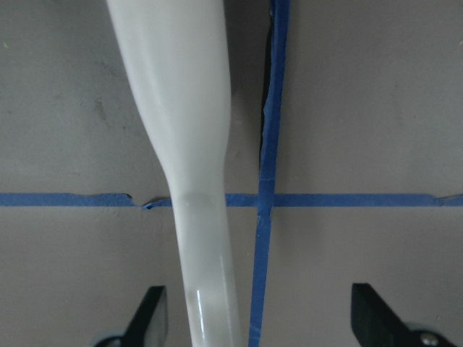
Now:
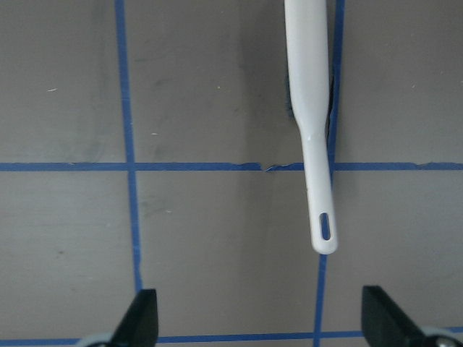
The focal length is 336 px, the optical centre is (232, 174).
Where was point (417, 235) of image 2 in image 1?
[416, 297]
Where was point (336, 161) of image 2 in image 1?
[277, 191]
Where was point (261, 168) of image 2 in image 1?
[134, 203]
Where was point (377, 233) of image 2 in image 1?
[348, 295]
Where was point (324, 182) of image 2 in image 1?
[215, 291]
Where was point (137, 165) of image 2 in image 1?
out of view
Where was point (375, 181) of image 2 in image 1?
[352, 224]
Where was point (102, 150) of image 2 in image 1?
out of view
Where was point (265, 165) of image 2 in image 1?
[141, 198]
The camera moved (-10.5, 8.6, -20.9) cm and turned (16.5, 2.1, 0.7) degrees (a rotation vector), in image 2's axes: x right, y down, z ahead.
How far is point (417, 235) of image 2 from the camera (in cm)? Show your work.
Match in image 1: (416, 297)
Lens distortion: small
Without the rotation = (416, 297) rotated by (-16.5, -2.1, -0.7) degrees = (431, 416)
Parallax in y = 416 − 235 = 181 px
Pixels from centre = 416 − 174 = 242 px
Depth = (focal length × move down − pixels from centre × move ahead) / parallax = (336 × 8.6 − 242 × (-20.9)) / 181 = (2889.6 − (-5057.8)) / 181 = 7947.4 / 181 = 43.9 cm
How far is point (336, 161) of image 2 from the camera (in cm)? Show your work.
Match in image 1: (277, 191)
Lens distortion: small
Without the rotation = (277, 191) rotated by (-16.5, -2.1, -0.7) degrees = (268, 291)
Parallax in y = 291 − 161 = 130 px
Pixels from centre = 291 − 174 = 117 px
Depth = (focal length × move down − pixels from centre × move ahead) / parallax = (336 × 8.6 − 117 × (-20.9)) / 130 = (2889.6 − (-2445.3)) / 130 = 5334.9 / 130 = 41.0 cm
